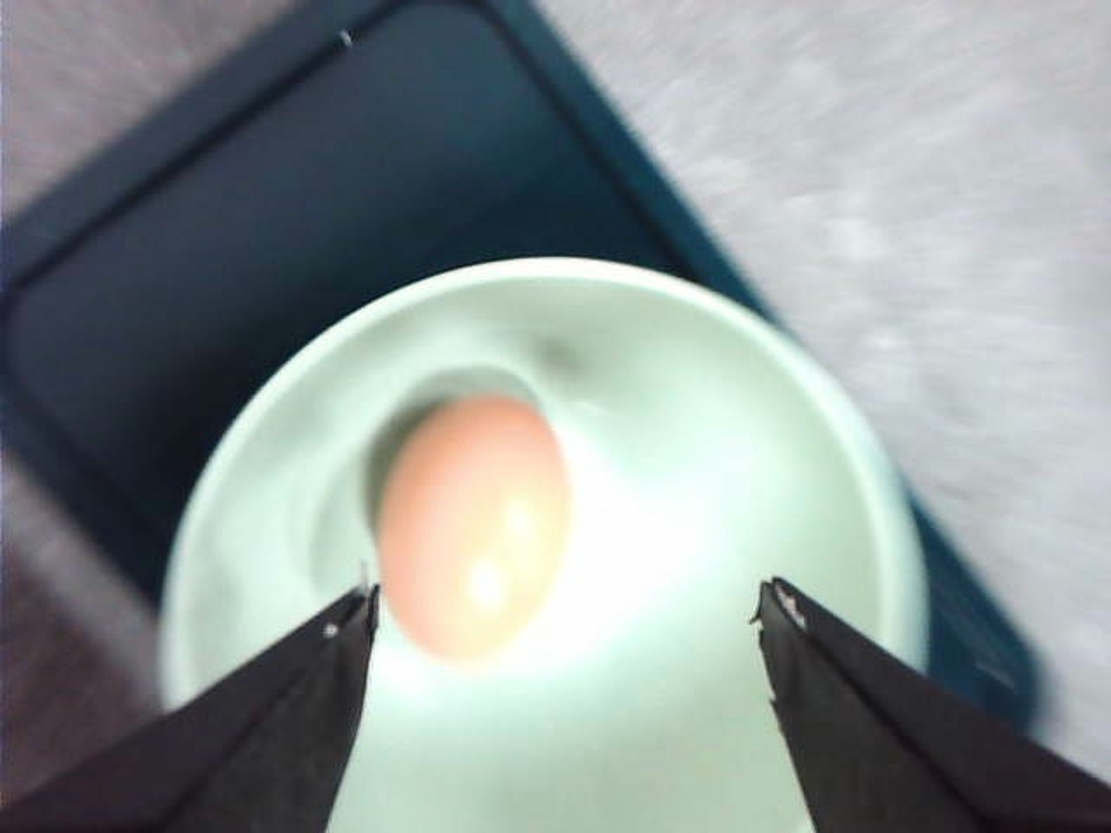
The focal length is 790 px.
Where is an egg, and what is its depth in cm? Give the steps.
Position in the image: (473, 521)
Endpoints: (473, 396), (473, 656)
Span in pixels = 656 − 396 = 260 px
Actual span ≈ 5.9 cm
Depth = focal length × actual span / span in pixels = 790 × 5.9 / 260 = 17.9 cm
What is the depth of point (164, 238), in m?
0.19
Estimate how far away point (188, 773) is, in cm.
7.7
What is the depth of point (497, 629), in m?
0.18
